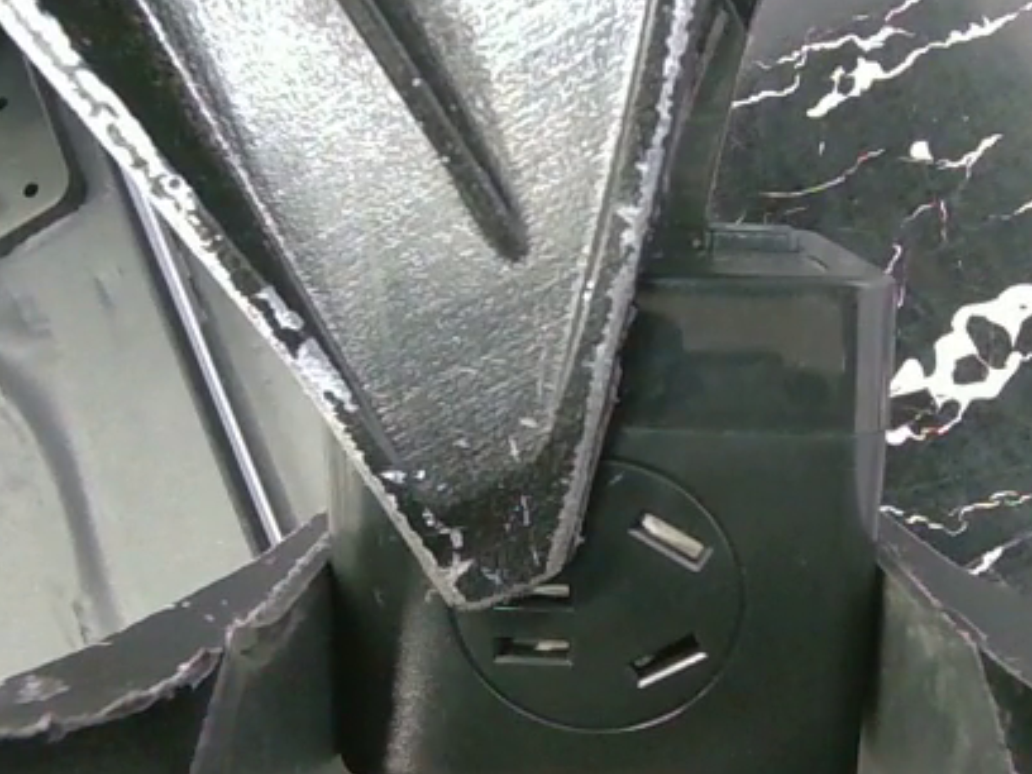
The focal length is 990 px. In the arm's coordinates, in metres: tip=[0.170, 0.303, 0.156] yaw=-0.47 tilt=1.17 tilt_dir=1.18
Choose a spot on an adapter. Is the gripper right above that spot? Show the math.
Adapter: pixel (631, 572)
Where the gripper would land: (602, 509)
Error right in the image: about 0.012 m
Error up in the image: about -0.014 m
Image right, in the arm's axes = (cos(yaw), sin(yaw)) = (cos(-0.47), sin(-0.47)) = (0.892, -0.453)
Image up, in the arm's axes = (-sin(yaw), cos(yaw)) = (0.453, 0.892)
Move = error right * image right + error up * image up = 0.012 * (0.892, -0.453) + (-0.014) * (0.453, 0.892) = (0.004, -0.018) m
Goal = tip + move = (0.170, 0.303) + (0.004, -0.018) = (0.174, 0.285) m
Distance to move = sqrt(0.004^2 + (-0.018)^2) = 0.018 m
Lined up (within 0.02 m)? 0.018 < 0.02, so yes
